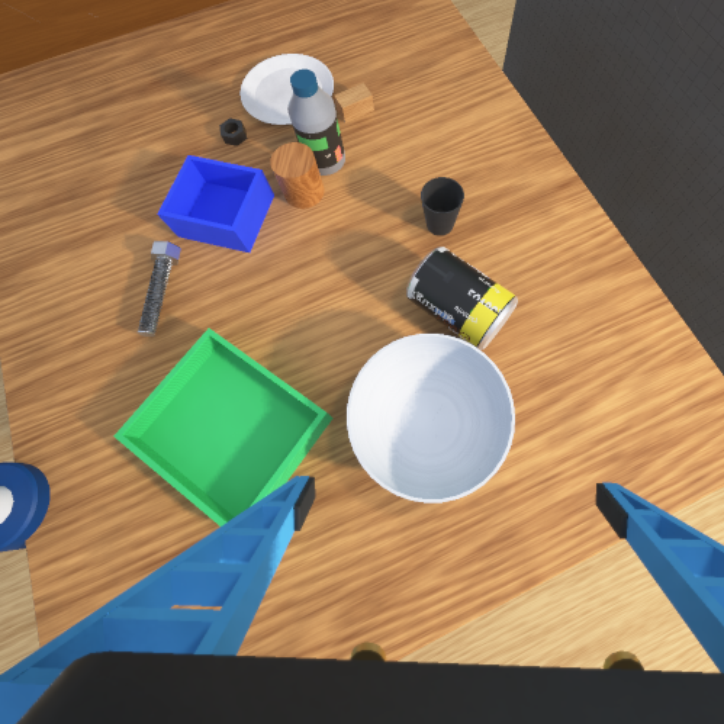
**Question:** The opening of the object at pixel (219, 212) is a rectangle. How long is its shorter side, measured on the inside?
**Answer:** 3.2 in

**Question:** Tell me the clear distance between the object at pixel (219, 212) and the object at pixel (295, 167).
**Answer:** 0.5 in

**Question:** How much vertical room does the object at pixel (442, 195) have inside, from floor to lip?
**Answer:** 2.2 in

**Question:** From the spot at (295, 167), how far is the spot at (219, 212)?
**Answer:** 5.2 in

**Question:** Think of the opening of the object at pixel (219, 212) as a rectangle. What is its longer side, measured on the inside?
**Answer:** 3.6 in

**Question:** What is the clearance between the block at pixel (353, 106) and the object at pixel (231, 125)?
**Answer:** 5.4 in

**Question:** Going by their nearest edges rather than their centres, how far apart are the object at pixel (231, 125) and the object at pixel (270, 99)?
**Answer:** 0.7 in

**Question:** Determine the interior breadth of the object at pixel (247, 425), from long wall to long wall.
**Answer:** 5.3 in

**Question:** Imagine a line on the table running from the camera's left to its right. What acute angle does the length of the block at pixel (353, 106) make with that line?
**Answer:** 27 deg

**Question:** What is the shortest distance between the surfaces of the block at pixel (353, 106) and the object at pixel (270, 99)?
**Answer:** 0.5 in

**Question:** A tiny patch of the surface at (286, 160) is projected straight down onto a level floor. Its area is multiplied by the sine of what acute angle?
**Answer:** 90 deg

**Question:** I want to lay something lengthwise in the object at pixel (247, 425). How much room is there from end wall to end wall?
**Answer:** 6.3 in

